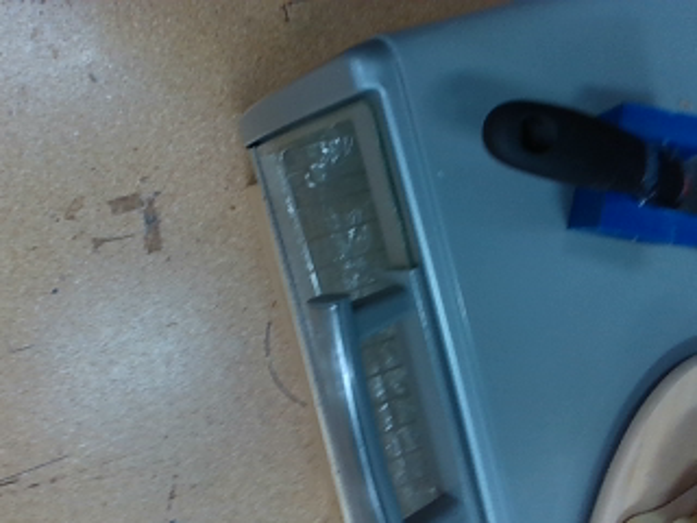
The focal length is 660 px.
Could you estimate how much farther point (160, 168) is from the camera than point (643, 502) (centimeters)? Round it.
It's 18 cm deeper.

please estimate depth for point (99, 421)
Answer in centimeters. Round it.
Estimated at 49 cm.

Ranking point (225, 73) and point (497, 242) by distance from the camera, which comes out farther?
Point (225, 73) is more distant.

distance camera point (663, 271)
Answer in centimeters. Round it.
Estimated at 32 cm.

